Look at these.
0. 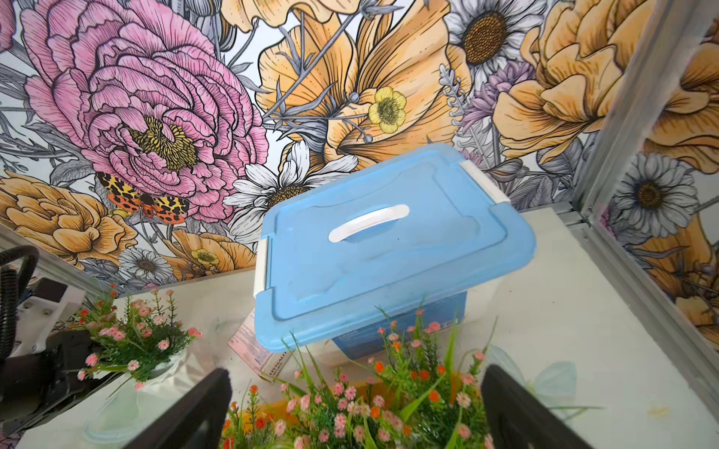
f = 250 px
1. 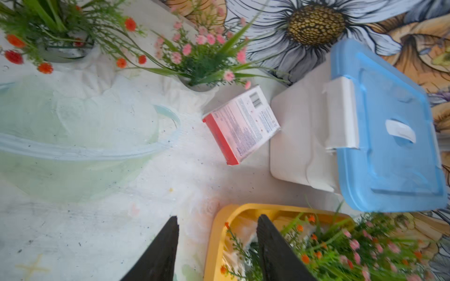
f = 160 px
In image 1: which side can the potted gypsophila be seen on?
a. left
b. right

b.

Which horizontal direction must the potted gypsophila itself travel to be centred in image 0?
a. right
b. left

a.

